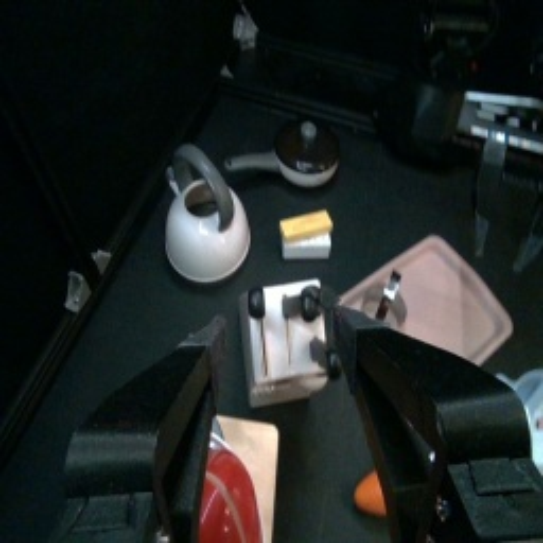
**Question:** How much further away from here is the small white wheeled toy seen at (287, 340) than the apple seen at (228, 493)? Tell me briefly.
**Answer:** 12.7 cm.

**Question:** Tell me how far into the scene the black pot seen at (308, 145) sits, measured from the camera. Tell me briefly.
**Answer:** 54.5 cm, roughly.

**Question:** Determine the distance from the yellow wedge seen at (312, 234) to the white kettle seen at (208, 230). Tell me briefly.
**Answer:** Best guess: 15.0 cm.

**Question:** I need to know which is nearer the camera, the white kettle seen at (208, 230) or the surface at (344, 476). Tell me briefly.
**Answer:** The surface at (344, 476), I think.

